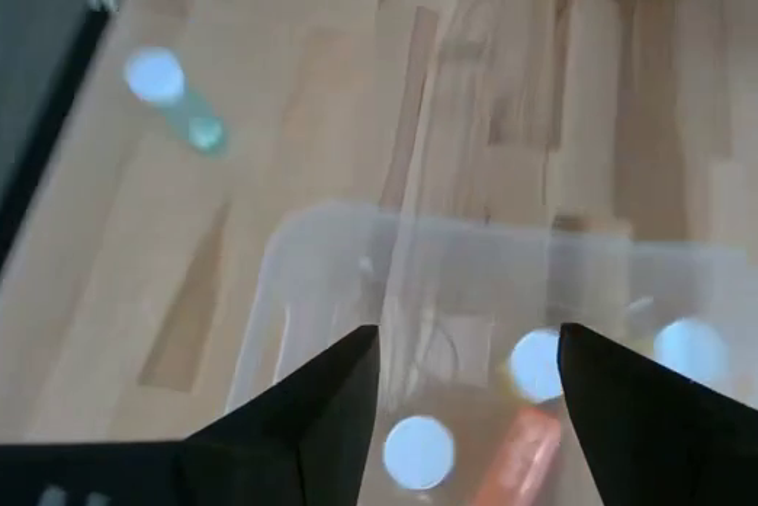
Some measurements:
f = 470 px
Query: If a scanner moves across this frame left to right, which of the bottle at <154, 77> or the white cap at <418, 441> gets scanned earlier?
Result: the bottle
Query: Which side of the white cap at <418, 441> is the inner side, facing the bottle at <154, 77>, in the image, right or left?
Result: left
